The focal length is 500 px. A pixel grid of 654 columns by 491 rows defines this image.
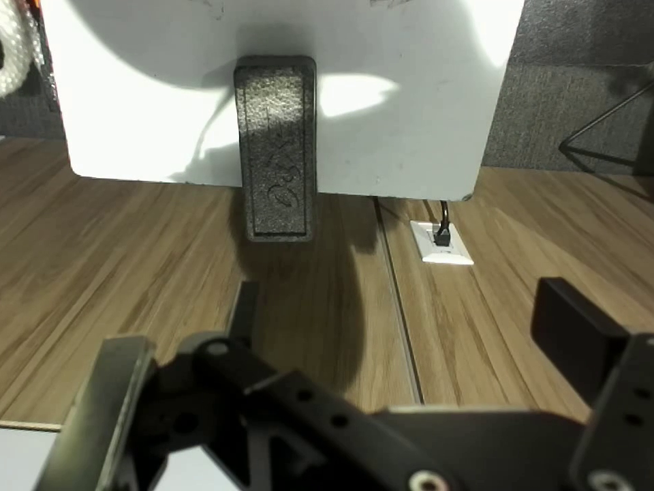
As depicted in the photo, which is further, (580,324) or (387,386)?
(387,386)

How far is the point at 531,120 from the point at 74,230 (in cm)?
99.5

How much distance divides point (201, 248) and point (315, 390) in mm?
777

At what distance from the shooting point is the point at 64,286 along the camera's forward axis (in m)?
0.729

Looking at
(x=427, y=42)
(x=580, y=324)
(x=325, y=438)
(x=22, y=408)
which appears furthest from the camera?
(x=22, y=408)

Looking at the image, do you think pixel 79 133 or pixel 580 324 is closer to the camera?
pixel 580 324

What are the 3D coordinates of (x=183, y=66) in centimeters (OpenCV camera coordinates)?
(-9.5, -11.9, 33.0)

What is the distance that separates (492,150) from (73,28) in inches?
40.90

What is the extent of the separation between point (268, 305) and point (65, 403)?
0.909 feet

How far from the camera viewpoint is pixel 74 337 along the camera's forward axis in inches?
24.79

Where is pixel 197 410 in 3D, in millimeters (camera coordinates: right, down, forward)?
(-30, 38, 114)

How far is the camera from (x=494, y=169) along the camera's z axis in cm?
120.0

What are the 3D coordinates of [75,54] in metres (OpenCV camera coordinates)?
(-0.169, -0.129, 0.331)

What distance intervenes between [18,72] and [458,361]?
0.535m

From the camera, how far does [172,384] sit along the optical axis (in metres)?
0.109

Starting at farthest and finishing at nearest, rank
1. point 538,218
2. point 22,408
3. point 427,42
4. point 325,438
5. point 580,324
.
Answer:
point 538,218, point 22,408, point 427,42, point 580,324, point 325,438

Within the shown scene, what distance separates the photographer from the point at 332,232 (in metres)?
0.898

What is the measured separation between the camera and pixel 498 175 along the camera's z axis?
117.5cm

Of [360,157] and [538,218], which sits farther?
[538,218]

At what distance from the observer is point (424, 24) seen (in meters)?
0.310

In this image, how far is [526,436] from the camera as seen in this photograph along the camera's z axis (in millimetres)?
91

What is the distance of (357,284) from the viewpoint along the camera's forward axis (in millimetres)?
756

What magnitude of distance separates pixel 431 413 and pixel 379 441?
2.3 cm
